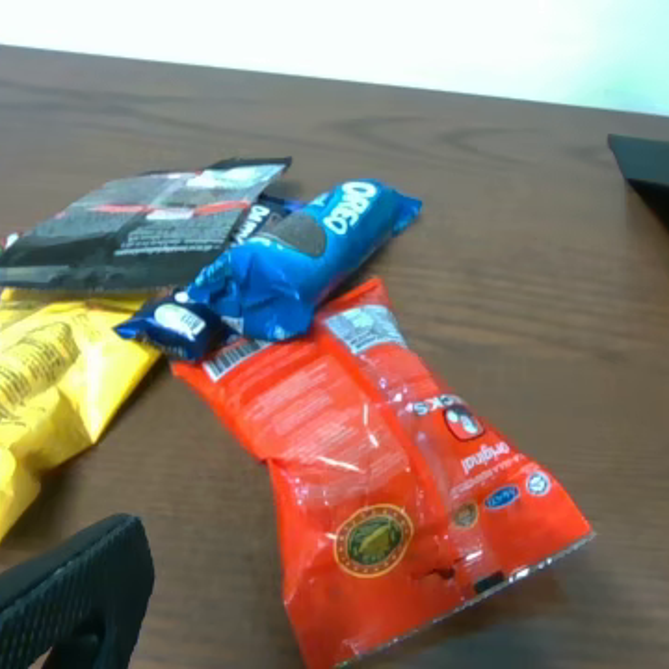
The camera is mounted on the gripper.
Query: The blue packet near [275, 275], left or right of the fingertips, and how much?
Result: Left: 6.1 centimeters.
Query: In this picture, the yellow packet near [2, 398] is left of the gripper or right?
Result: Left.
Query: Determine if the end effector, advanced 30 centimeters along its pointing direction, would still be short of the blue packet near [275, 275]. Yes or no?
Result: No.
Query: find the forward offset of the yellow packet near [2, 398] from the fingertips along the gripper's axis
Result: 11.4 centimeters.
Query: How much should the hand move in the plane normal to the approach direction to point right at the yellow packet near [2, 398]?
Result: Left: 15.2 centimeters / down: 4.4 centimeters.
